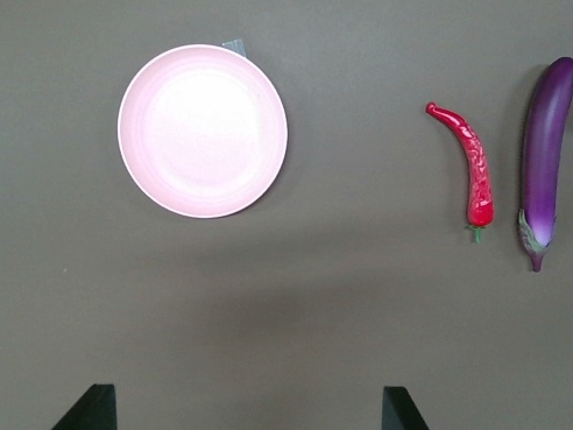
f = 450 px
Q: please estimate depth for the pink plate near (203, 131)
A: The estimated depth of the pink plate near (203, 131) from the camera is 538 mm.
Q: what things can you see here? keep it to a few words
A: a plate, a chili pepper and an eggplant
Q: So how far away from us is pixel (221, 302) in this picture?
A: The depth of pixel (221, 302) is 582 mm.
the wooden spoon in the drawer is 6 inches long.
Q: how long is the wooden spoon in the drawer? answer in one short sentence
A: the wooden spoon is 6 inches long.
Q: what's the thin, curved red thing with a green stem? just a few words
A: a red chili pepper
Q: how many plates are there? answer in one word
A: one
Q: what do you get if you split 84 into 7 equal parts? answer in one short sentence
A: each part would be 12.
